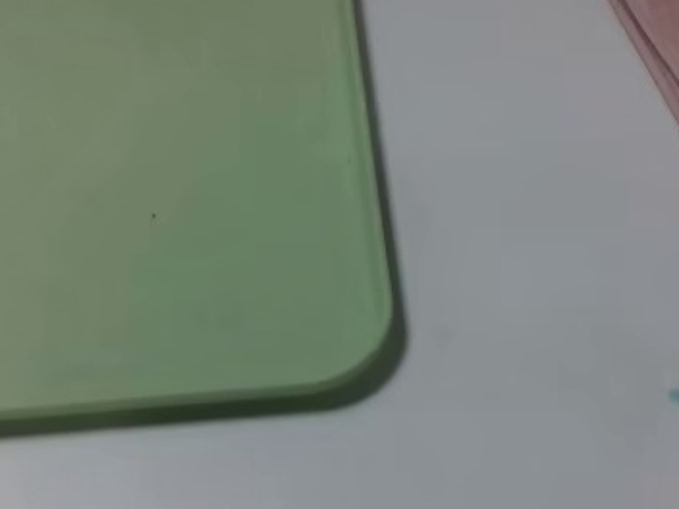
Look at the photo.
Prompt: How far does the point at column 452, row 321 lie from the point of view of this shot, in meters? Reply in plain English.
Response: From the viewpoint of this photo, the point at column 452, row 321 is 0.411 m away.

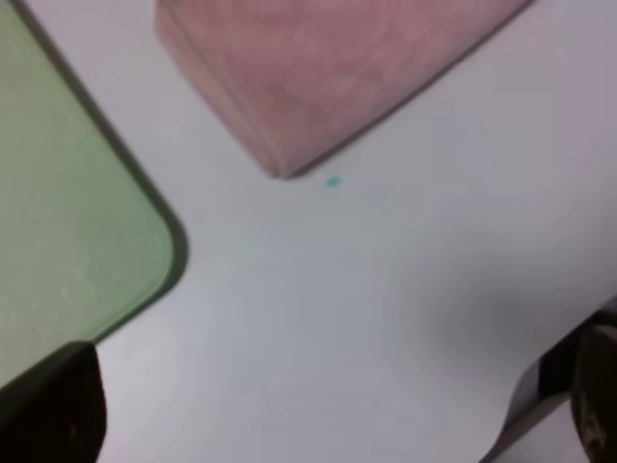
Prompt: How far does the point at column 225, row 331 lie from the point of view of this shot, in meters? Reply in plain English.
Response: From the viewpoint of this photo, the point at column 225, row 331 is 0.359 m away.

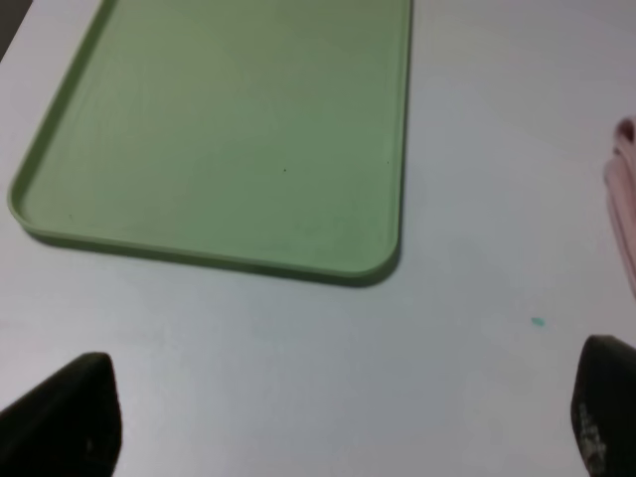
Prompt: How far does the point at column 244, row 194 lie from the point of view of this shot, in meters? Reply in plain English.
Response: From the viewpoint of this photo, the point at column 244, row 194 is 0.423 m away.

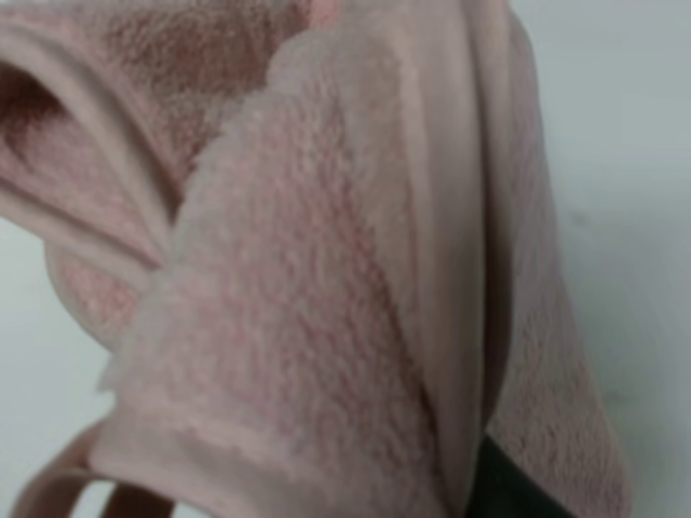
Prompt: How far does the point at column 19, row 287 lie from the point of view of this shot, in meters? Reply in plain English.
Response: From the viewpoint of this photo, the point at column 19, row 287 is 0.226 m away.

